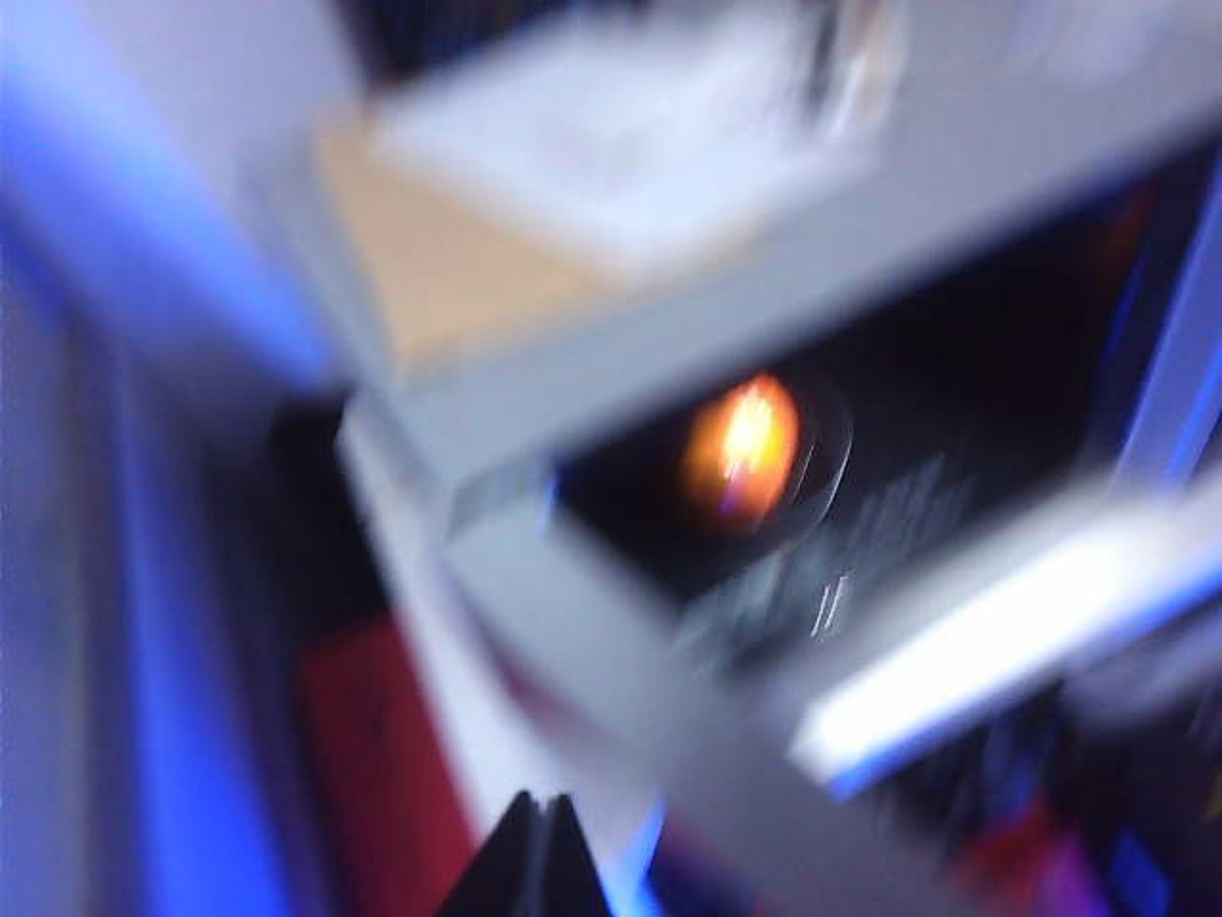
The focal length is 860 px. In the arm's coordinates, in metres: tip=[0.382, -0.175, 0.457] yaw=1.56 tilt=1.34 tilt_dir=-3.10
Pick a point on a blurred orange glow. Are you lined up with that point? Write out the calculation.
Blurred orange glow: pixel (739, 449)
Where the gripper would land, going straight down: below the picture
Offset right in the picture ≈ 0.022 m
Offset up in the picture ≈ 0.312 m
Picture right, in the arm's axes = (cos(yaw), sin(yaw)) = (cos(1.56), sin(1.56)) = (0.011, 1.000)
Picture up, in the arm's axes = (-sin(yaw), cos(yaw)) = (-1.000, 0.011)
Move = offset right · picture right + offset up · picture up = 0.022 · (0.011, 1.000) + 0.312 · (-1.000, 0.011) = (-0.312, 0.025) m
New position = tip + move = (0.382, -0.175) + (-0.312, 0.025) = (0.070, -0.150) m
Distance to move = √((-0.312)² + 0.025²) = 0.313 m
Lined up (within 0.02 m)? 0.313 ≥ 0.02, so no
